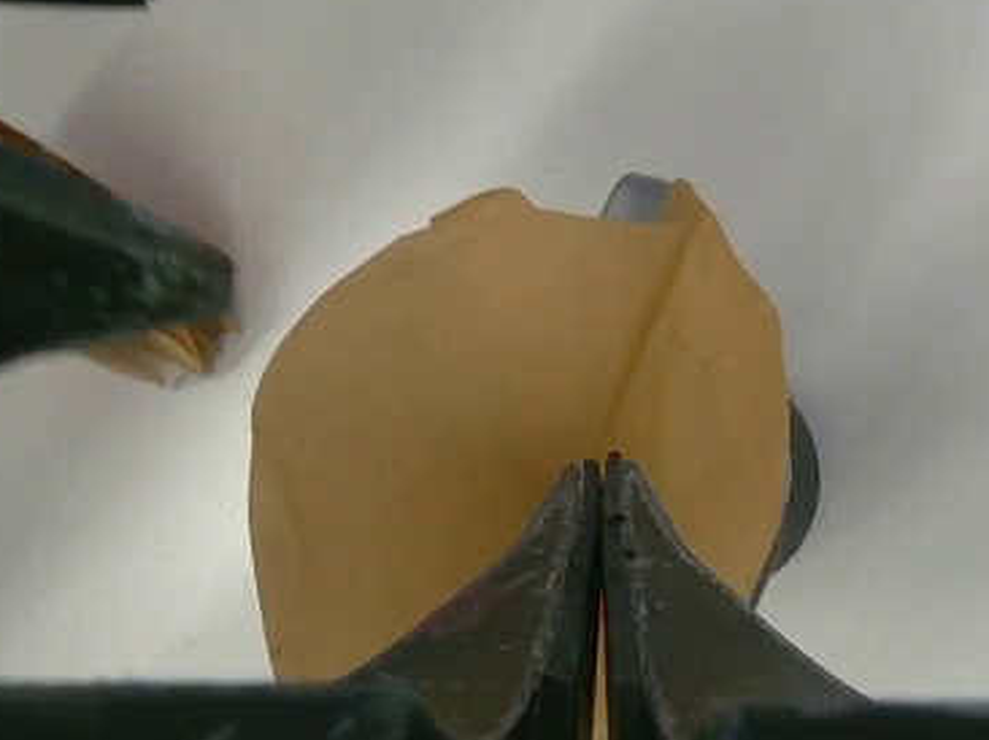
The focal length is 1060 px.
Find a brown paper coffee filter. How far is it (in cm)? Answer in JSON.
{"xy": [517, 341], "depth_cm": 18.2}
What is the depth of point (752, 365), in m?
0.189
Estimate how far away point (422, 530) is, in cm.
18.4
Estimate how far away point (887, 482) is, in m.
0.398
